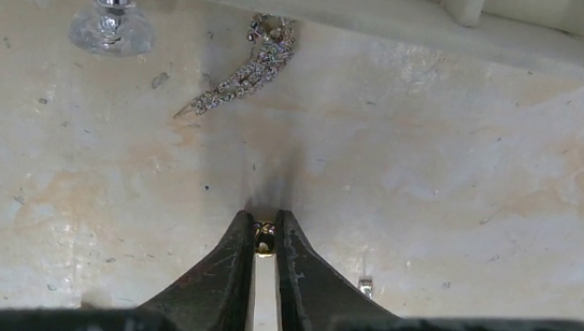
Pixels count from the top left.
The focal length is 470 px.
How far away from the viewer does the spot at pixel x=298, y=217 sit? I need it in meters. It's 0.150 m away.
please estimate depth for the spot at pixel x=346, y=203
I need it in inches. Looks like 5.8 in.
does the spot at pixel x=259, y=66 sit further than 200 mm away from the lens No
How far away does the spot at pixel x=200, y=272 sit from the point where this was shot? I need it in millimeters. Close to 93 mm.
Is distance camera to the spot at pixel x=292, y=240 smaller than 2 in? No
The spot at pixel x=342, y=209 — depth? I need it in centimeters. The depth is 14.8 cm.
